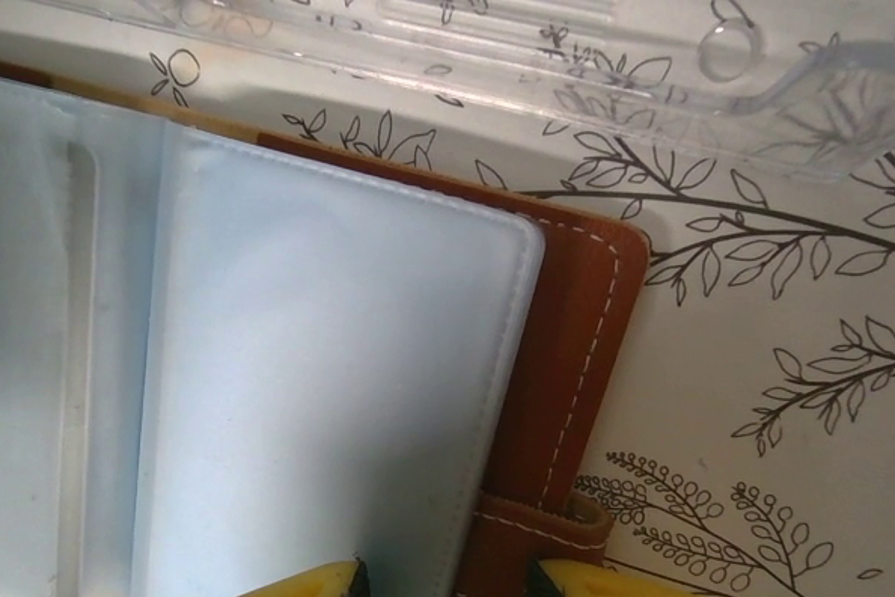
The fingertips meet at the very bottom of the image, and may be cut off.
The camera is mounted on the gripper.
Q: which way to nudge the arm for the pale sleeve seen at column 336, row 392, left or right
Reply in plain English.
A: Left, judging by the image.
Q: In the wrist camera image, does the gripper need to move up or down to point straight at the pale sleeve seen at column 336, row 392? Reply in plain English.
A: Direction: up.
